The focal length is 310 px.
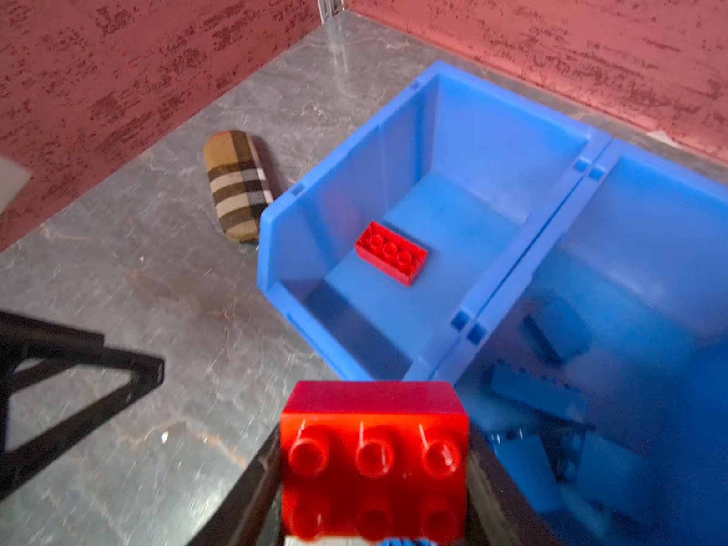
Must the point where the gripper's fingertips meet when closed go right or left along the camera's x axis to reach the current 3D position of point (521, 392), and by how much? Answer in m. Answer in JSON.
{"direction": "right", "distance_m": 0.112}

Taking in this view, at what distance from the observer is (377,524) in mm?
69

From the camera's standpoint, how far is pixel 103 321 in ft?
1.07

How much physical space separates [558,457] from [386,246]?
197mm

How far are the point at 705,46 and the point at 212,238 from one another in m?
0.54

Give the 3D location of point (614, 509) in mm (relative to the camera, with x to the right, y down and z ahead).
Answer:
(146, 128, 178)

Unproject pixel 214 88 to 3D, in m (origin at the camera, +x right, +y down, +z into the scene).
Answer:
(-0.257, -0.295, 0.522)

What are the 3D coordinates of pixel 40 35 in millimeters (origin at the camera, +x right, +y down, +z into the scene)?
(-373, -256, 351)

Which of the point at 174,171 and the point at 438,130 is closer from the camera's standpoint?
the point at 438,130

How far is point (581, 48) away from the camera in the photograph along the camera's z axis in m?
0.36

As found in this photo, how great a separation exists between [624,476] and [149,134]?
666 millimetres

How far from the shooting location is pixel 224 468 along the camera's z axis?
25.5 cm

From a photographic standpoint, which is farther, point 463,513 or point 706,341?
point 706,341

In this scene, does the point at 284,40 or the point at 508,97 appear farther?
the point at 284,40

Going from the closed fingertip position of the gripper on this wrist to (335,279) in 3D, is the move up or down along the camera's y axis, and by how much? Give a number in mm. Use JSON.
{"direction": "up", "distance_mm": 43}

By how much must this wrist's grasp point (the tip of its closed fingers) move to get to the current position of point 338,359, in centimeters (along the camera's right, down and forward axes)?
(-2.0, 1.0, 13.0)

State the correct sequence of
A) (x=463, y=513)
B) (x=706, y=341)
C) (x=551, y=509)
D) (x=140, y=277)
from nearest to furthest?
(x=463, y=513) < (x=551, y=509) < (x=706, y=341) < (x=140, y=277)

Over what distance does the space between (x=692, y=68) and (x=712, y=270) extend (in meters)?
0.24

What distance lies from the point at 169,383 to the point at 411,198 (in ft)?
0.97

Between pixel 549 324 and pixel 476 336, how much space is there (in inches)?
5.01

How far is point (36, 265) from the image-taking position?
0.37m

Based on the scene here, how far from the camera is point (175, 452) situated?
0.866ft

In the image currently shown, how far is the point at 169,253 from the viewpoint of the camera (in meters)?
0.35

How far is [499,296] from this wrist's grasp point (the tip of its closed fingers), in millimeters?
114

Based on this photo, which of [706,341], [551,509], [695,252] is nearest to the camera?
[551,509]

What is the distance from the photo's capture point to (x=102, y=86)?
1.359 feet

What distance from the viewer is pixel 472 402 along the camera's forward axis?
0.25 m
